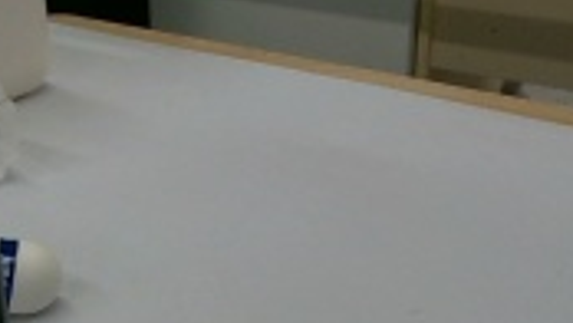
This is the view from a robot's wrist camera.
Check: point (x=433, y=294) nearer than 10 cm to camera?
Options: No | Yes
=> No
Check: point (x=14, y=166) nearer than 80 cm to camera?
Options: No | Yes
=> Yes
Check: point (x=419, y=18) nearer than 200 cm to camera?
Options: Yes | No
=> Yes
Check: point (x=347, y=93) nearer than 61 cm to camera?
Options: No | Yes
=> Yes
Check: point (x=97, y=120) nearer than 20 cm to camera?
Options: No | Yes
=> No
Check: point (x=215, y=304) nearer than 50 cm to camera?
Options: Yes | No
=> Yes
